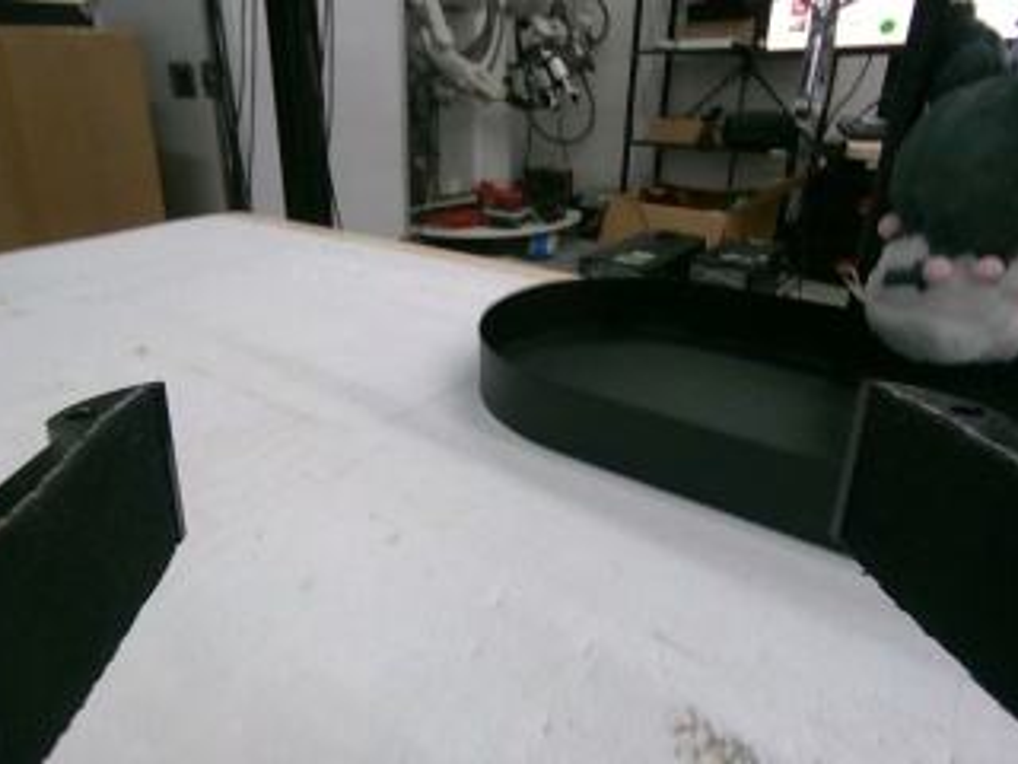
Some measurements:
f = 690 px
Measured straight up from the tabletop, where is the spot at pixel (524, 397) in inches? 0.7
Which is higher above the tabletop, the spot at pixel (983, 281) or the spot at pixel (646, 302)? spot at pixel (983, 281)
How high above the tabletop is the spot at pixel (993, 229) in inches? 3.4
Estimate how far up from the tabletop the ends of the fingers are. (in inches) 3.4
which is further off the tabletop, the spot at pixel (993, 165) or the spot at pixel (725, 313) spot at pixel (993, 165)
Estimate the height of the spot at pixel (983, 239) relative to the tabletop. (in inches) 3.2
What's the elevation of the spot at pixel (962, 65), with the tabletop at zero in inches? 5.4
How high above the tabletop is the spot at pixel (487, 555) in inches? 0.0
